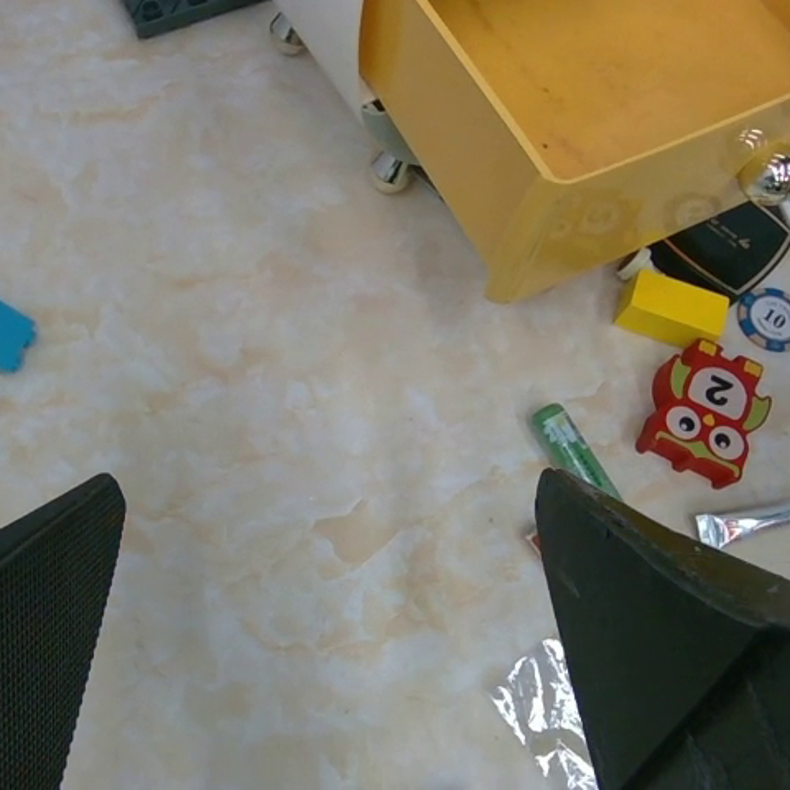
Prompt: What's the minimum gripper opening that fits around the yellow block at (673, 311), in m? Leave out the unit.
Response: 0.033

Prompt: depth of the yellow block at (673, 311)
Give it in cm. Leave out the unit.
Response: 37.7

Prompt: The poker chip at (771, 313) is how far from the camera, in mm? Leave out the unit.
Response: 402

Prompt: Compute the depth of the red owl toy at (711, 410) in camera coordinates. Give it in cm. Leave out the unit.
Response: 36.4

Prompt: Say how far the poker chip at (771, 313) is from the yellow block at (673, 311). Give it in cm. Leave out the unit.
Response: 7.3

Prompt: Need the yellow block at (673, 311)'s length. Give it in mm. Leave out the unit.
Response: 55

